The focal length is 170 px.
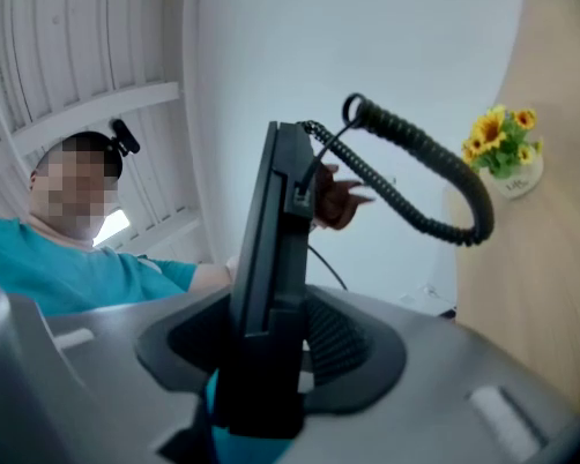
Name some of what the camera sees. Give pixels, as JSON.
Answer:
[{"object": "coiled cord", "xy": [450, 171]}]

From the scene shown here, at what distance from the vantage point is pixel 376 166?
0.742 m

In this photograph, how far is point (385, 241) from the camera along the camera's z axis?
954mm

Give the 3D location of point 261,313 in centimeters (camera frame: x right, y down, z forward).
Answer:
(-1.5, 4.5, 9.3)

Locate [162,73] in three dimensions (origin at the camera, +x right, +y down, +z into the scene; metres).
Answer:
(-1.064, -1.322, 0.858)

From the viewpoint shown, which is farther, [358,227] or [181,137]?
[181,137]

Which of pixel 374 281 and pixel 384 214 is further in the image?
pixel 374 281

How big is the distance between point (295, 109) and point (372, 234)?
81.2cm

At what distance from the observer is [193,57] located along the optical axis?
2.458ft

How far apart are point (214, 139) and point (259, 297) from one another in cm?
150.0

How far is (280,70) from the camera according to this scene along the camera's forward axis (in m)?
0.656

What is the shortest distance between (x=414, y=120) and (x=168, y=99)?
1.643 metres

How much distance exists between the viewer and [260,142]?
3.301 feet

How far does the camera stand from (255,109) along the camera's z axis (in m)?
0.867

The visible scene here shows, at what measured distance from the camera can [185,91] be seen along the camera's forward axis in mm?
904

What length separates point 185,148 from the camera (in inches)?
53.95

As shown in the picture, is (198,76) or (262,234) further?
(198,76)

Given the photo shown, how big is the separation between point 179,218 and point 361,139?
7.306 feet
